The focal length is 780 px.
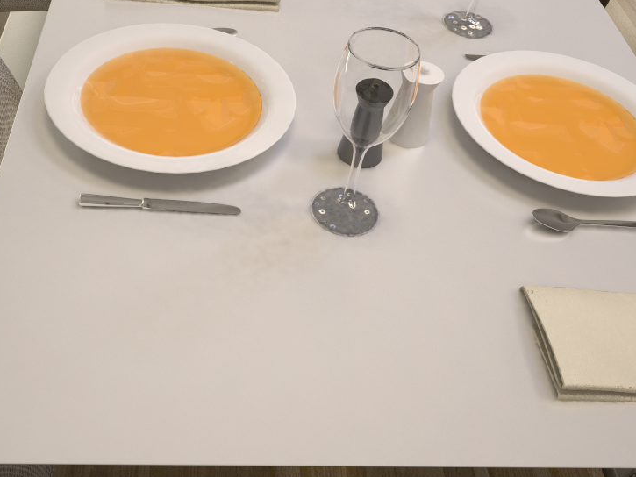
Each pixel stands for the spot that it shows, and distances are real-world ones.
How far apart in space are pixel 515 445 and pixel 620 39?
843 mm

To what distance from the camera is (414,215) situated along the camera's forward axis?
0.95 metres

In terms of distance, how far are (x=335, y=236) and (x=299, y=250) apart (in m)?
0.05

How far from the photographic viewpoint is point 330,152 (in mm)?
1006

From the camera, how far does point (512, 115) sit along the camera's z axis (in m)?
1.09

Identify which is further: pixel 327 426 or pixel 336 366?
pixel 336 366

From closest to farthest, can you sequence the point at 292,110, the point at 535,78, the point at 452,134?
the point at 292,110
the point at 452,134
the point at 535,78

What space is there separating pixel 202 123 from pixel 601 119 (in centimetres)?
56

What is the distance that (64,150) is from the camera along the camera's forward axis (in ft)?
3.07

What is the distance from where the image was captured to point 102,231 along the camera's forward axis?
85cm

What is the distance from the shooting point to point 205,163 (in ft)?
2.97

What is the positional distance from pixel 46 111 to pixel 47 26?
0.20 m

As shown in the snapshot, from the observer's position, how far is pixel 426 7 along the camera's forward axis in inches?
51.4

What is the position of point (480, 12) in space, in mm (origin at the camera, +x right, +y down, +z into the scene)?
(274, -381, 1317)

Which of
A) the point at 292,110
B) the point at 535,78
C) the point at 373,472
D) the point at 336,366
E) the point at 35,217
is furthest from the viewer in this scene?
the point at 373,472

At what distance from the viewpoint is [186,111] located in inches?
39.0

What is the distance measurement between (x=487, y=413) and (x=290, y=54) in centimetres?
62

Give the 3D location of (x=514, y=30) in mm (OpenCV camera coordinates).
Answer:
(324, -344, 1292)

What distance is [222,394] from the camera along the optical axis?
73 cm

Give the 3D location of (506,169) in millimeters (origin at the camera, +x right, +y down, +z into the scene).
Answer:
(248, -91, 1033)

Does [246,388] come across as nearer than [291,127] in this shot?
Yes

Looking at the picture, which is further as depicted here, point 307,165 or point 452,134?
point 452,134

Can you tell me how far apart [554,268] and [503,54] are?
399mm
